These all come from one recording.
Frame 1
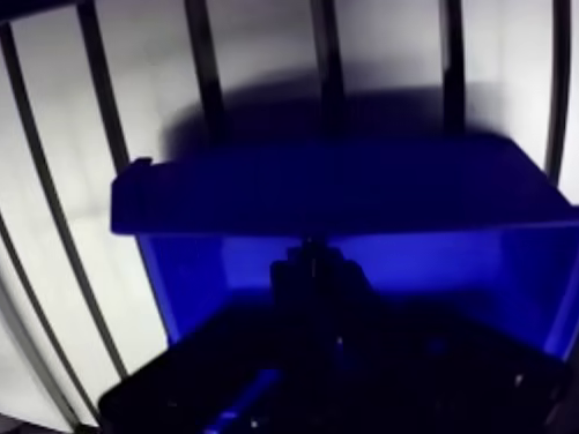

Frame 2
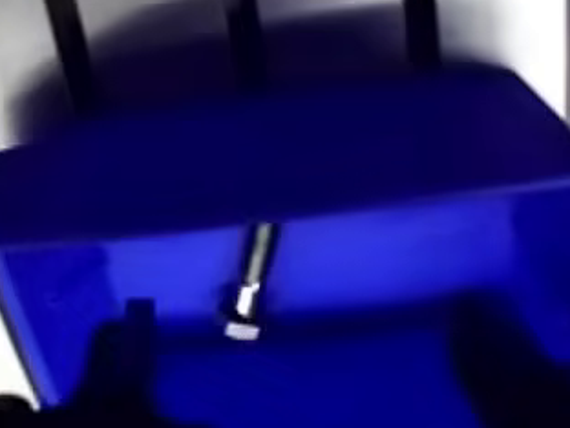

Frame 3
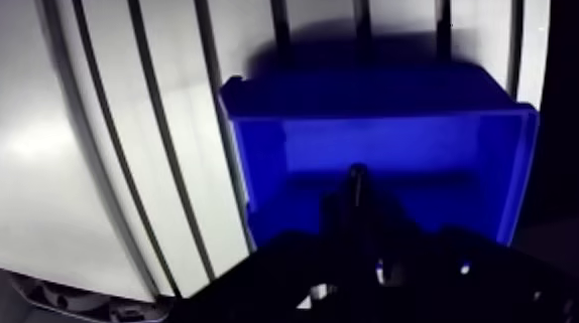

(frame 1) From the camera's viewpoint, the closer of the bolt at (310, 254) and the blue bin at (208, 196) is the blue bin.
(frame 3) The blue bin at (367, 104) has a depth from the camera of 18 cm.
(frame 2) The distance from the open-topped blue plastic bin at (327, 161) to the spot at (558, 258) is 7 cm.
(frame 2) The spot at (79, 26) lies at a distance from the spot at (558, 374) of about 16 cm.
